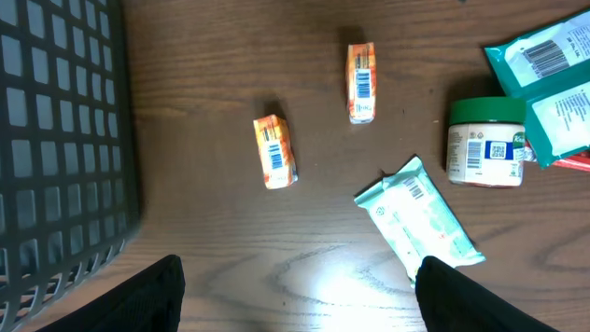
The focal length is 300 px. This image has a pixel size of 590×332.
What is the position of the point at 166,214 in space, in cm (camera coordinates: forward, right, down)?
(38.1, -16.1, 6.1)

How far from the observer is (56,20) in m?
0.257

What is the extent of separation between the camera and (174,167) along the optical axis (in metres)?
0.377

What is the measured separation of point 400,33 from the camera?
344mm

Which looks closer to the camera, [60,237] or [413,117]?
[60,237]

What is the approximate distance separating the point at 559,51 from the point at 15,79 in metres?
0.486

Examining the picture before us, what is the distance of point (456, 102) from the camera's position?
0.308 metres

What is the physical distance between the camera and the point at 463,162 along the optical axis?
11.53 inches

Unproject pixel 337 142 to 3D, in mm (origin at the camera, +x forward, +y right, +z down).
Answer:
(356, 50, -28)

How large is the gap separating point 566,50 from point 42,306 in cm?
53.2

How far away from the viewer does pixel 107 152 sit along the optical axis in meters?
0.314

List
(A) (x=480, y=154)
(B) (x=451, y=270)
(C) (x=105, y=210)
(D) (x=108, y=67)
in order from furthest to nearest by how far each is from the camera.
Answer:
(D) (x=108, y=67), (C) (x=105, y=210), (A) (x=480, y=154), (B) (x=451, y=270)

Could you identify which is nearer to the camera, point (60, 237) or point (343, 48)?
point (60, 237)

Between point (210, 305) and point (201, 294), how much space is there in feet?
0.060

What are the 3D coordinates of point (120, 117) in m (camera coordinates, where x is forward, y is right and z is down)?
(0.346, -0.199, -0.055)

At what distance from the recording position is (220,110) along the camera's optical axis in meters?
0.369

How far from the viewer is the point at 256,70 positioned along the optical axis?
1.190 ft

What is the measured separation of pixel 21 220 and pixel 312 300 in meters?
0.291

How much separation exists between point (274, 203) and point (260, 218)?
0.083ft

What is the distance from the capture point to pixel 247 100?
36.5cm

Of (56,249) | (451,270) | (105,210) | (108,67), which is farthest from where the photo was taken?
(108,67)

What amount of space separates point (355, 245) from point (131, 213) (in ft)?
0.871

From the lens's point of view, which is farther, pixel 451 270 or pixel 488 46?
pixel 488 46
